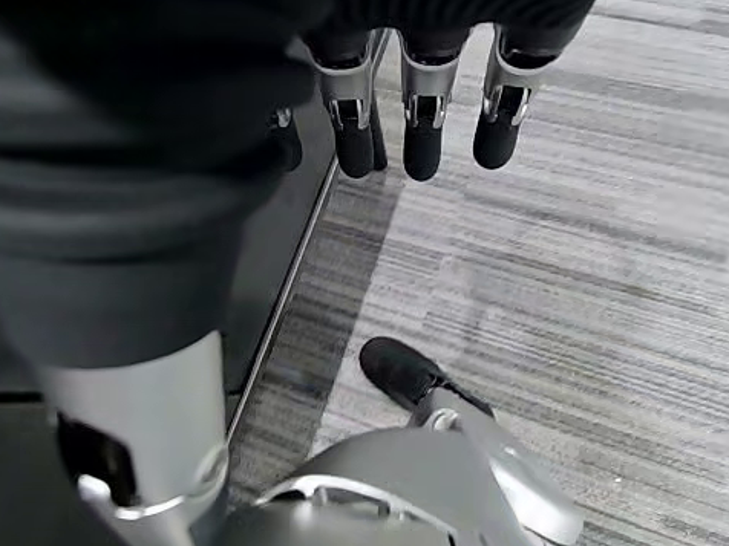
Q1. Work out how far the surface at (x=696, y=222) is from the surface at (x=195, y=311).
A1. 64.8 centimeters

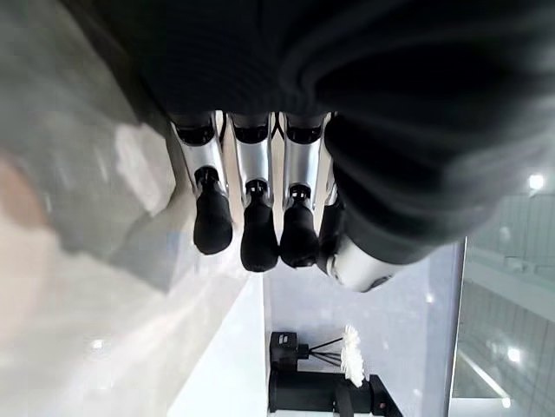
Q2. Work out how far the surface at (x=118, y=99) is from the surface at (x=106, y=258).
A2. 4.7 centimeters

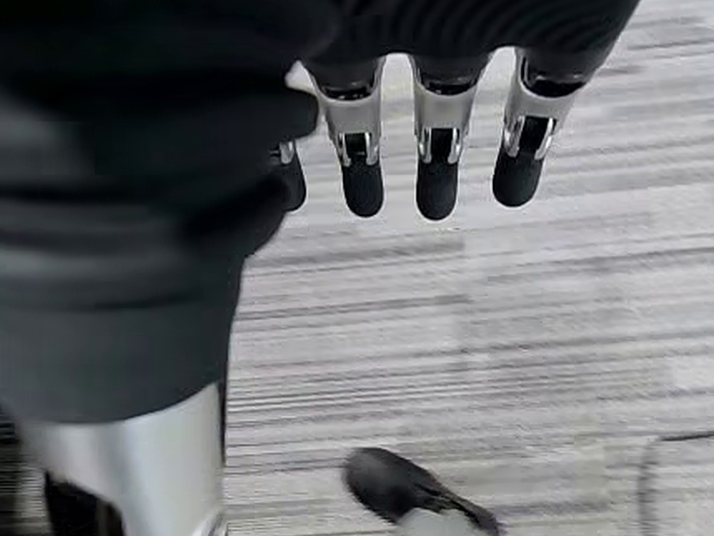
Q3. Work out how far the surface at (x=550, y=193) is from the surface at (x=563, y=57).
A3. 57.1 centimeters

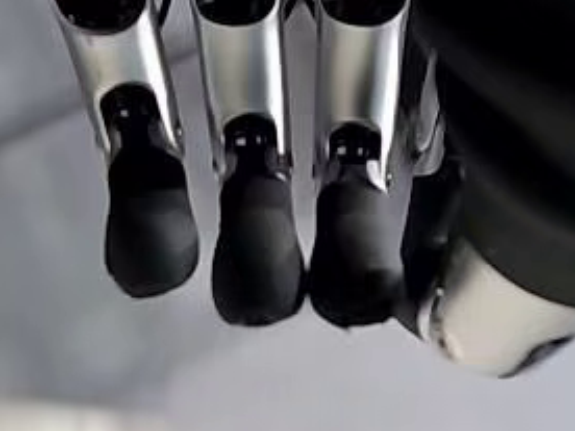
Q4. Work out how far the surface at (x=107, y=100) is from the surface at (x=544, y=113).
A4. 9.7 centimeters

